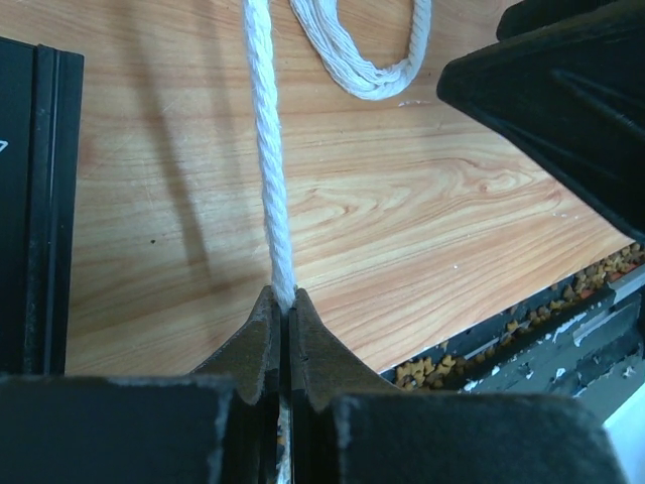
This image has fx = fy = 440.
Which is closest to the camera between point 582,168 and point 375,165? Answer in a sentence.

That's point 582,168.

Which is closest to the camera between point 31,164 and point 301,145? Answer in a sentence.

That's point 31,164.

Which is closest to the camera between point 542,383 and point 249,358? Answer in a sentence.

That's point 249,358.

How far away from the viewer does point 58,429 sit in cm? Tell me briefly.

Depth: 3.0 cm.

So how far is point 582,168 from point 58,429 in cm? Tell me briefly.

Around 14.7 cm.

